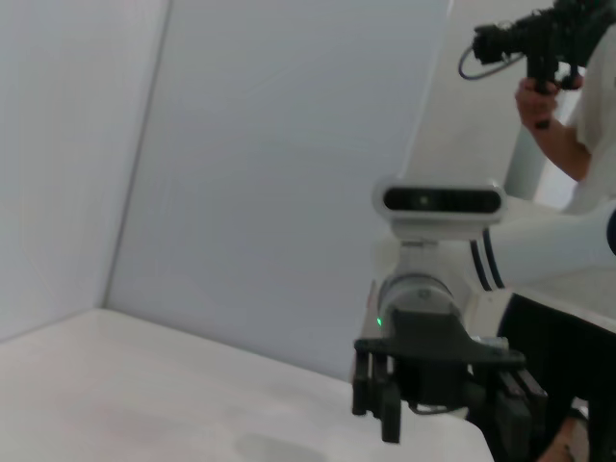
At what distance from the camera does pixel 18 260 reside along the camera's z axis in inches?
26.59

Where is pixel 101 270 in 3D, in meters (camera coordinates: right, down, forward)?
(-0.298, 0.056, 0.879)

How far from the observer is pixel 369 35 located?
2.678ft

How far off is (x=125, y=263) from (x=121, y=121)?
233 mm

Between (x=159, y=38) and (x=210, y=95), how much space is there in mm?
104

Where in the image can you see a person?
(540,109)

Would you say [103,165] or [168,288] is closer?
[103,165]

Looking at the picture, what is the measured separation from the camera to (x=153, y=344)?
85.6 centimetres

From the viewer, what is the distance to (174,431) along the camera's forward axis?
2.061ft

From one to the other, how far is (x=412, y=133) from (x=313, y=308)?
299 millimetres

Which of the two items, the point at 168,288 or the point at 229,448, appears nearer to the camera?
the point at 229,448

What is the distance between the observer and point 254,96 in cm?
83.5

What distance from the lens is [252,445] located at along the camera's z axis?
2.109ft

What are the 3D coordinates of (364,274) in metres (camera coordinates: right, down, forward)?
(0.094, 0.062, 0.878)

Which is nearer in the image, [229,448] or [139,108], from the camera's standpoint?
[229,448]

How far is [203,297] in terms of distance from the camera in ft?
3.00

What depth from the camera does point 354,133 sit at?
82.5cm

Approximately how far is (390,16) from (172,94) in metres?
0.32
